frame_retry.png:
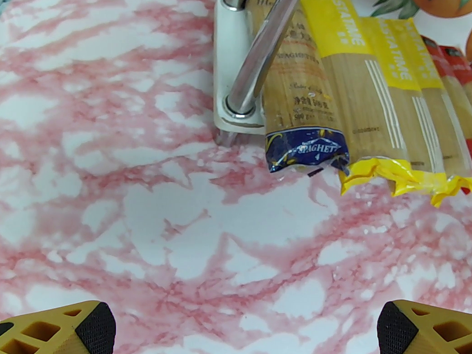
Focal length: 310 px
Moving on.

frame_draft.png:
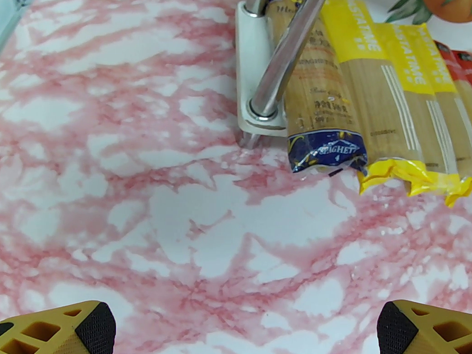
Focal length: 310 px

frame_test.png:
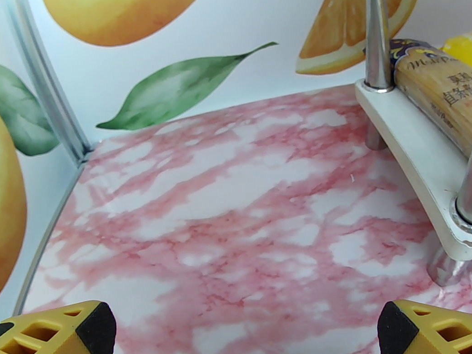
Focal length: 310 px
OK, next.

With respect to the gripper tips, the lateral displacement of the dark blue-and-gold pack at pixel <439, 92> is 0.15 meters to the right.
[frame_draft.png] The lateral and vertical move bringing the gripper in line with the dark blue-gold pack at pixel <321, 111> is 0.08 meters to the right and 0.01 meters up.
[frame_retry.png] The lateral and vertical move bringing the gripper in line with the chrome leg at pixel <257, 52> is 0.02 meters to the right and 0.06 meters up.
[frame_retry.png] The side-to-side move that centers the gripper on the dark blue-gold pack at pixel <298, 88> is 0.06 meters to the right.
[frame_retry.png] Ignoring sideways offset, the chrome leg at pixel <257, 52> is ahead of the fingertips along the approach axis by 0.16 meters.
